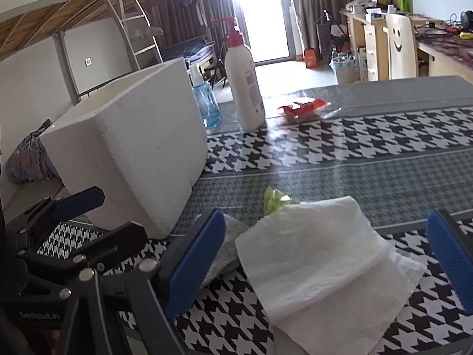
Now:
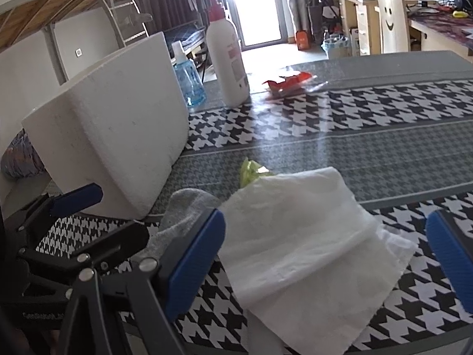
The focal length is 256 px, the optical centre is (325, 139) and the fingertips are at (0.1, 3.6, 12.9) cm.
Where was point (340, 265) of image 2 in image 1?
[358, 285]
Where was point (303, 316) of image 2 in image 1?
[325, 330]
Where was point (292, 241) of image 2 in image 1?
[315, 264]
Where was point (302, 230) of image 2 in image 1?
[324, 254]
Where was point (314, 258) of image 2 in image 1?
[336, 279]
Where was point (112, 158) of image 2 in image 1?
[138, 181]
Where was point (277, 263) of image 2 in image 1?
[302, 283]
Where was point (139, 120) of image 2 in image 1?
[162, 145]
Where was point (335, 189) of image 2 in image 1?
[353, 217]
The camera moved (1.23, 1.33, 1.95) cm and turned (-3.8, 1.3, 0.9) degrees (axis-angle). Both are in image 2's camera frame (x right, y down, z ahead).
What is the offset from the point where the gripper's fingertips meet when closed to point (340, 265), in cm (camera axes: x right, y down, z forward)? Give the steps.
In image 1: (358, 285)
Lens distortion: too large to triangulate
Depth ≈ 15.9 cm
Right of the camera ≈ 1.0 cm
Down from the camera ≈ 8.5 cm
From the fingertips = (right, down, depth) - fingertips = (1.0, 8.5, 15.9) - (0.1, 3.6, 12.9) = (0.9, 4.9, 3.0) cm
Between the fingers? no
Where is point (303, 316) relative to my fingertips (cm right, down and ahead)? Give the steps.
In image 1: (325, 330)
Lens distortion: too large to triangulate
Depth ≈ 13.4 cm
Right of the camera ≈ -1.4 cm
Down from the camera ≈ 11.3 cm
From the fingertips = (right, down, depth) - fingertips = (-1.4, 11.3, 13.4) - (0.1, 3.6, 12.9) = (-1.5, 7.7, 0.5) cm
Between the fingers? no
